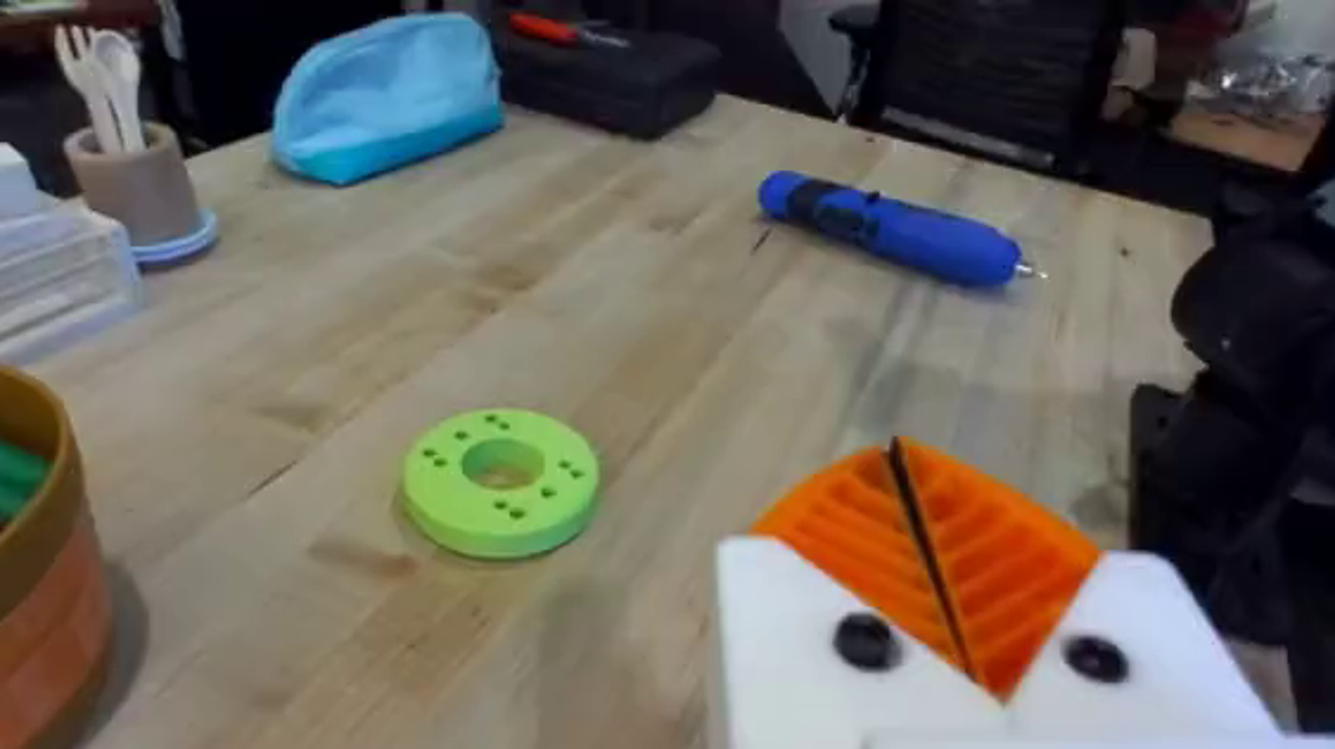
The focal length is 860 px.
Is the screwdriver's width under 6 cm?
yes
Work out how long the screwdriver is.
22.5 cm
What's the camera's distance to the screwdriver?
64.9 cm
